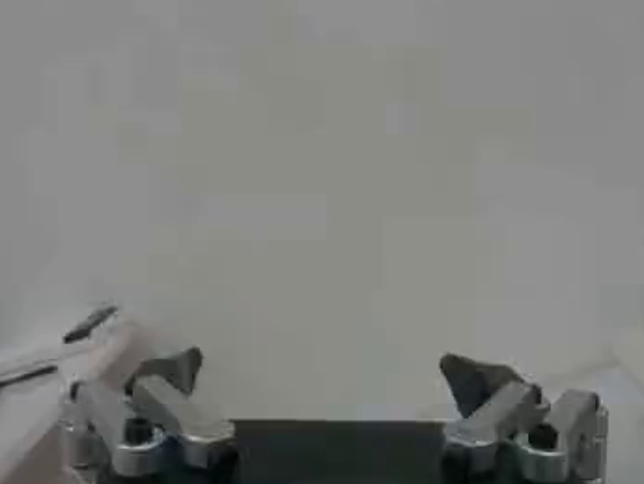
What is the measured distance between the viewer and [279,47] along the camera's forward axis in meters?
0.687

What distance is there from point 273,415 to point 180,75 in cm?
43.1

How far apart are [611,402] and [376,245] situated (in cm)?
28.9

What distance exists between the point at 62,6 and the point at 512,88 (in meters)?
0.528

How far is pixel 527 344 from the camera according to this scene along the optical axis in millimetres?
727

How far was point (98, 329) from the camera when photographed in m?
0.721

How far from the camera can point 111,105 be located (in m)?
0.722

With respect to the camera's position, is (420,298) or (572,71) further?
(420,298)

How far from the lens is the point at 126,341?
727 mm

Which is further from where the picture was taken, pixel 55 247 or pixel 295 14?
pixel 55 247

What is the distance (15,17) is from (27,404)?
0.454 metres

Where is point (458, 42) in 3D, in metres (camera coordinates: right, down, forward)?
(0.147, -0.217, 0.664)

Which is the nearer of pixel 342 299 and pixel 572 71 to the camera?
pixel 572 71

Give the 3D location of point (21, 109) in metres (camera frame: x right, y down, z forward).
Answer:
(-0.372, -0.164, 0.735)

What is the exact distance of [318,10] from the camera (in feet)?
2.209

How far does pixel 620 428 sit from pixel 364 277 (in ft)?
0.977

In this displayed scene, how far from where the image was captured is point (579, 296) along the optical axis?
70.9cm

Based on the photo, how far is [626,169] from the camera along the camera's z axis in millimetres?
673

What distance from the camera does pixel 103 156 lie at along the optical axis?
2.414 ft

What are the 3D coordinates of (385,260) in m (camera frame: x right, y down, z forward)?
(0.073, 0.021, 0.726)

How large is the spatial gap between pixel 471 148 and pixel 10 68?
0.560 meters
